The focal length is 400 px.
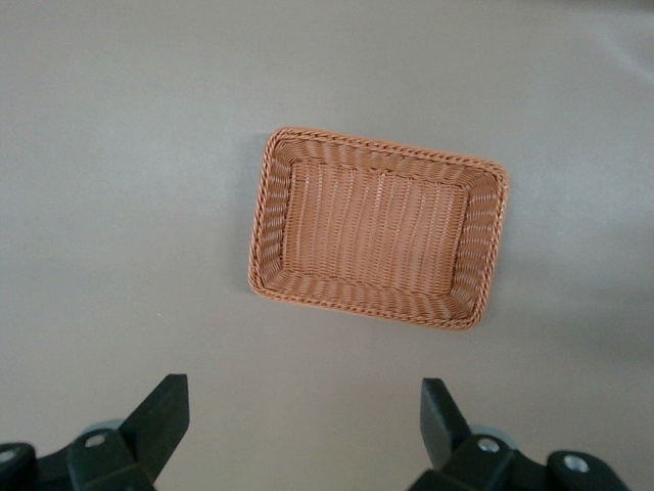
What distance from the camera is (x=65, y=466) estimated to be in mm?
100

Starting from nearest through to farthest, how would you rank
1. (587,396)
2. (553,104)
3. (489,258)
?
(489,258) → (553,104) → (587,396)

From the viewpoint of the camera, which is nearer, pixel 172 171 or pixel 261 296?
pixel 261 296

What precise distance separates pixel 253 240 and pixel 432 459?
459mm

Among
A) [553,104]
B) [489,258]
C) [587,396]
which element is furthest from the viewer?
[587,396]

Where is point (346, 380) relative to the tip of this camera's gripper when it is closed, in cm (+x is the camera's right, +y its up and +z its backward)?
(3.7, -15.0, -48.1)

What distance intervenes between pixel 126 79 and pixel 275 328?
45.0 centimetres

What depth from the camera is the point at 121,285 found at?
2.088 feet

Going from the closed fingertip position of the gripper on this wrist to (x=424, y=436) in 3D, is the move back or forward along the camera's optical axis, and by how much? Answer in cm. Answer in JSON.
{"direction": "back", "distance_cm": 1.9}

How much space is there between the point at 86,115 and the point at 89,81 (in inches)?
2.00

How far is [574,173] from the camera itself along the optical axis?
1.981 feet

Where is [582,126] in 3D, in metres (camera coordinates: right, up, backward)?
(0.384, 0.187, -0.596)

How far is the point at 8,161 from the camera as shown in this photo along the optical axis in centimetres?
61.8

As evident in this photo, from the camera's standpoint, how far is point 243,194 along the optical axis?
0.617 meters

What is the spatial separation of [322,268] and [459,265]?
21.3 centimetres

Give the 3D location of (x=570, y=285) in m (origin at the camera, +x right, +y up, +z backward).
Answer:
(0.381, -0.057, -0.622)

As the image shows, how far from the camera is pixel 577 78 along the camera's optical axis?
0.588m

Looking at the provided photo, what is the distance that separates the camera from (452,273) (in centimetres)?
62.3

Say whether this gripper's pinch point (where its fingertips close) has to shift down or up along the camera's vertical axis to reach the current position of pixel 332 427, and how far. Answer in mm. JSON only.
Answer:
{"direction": "down", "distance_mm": 231}

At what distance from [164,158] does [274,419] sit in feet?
1.501

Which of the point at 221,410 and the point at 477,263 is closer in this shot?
the point at 477,263

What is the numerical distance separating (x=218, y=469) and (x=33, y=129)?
624mm

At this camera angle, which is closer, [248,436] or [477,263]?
[477,263]

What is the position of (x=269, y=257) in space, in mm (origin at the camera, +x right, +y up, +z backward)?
(-91, -11, -594)

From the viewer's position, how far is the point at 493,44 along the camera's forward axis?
0.586m

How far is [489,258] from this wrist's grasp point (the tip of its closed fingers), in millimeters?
459

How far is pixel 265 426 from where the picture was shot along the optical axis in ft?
2.151
